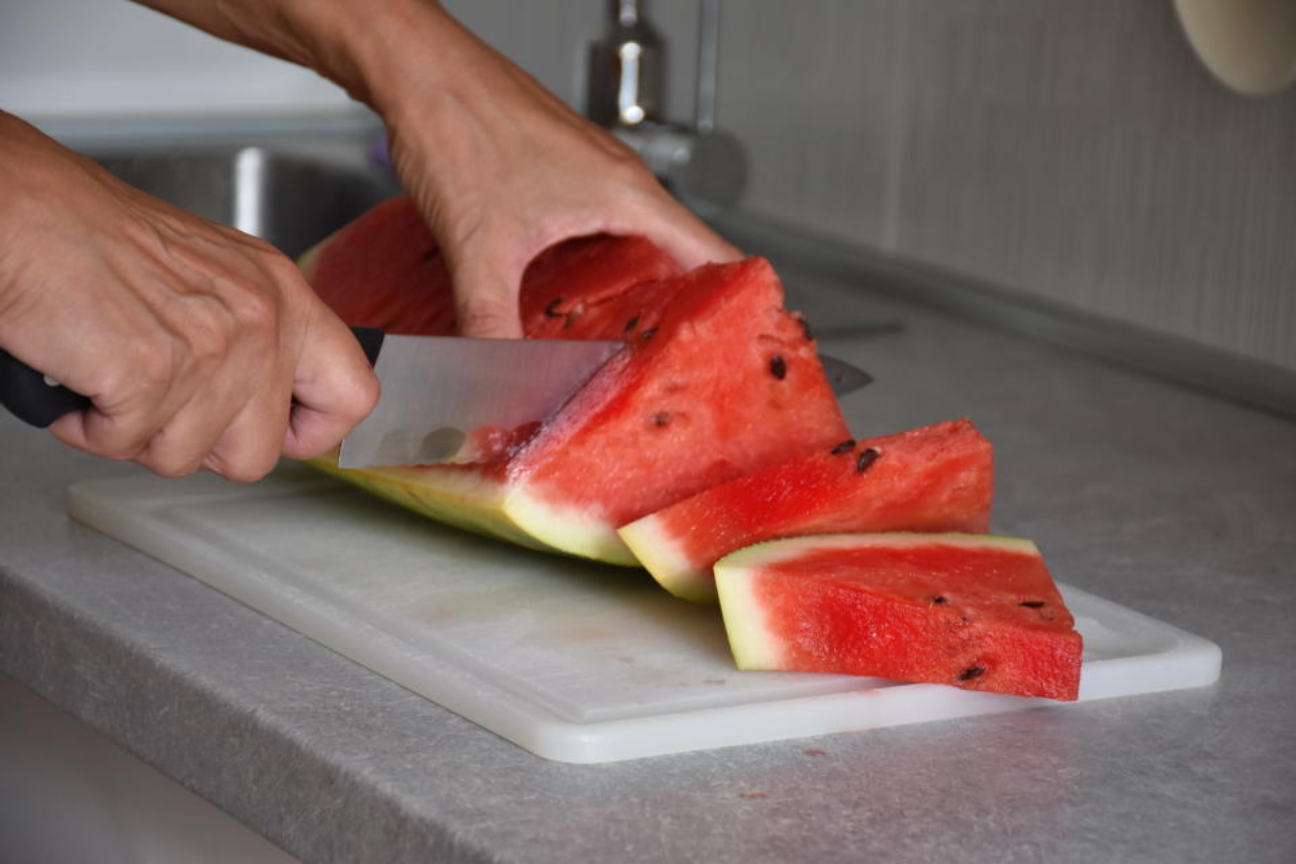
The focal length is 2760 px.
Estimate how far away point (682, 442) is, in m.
0.896
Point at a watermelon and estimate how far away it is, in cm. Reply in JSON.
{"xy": [629, 413], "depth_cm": 88.9}
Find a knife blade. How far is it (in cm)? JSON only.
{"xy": [483, 392], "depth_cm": 89.3}
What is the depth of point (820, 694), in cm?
79.7
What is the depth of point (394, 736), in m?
0.777
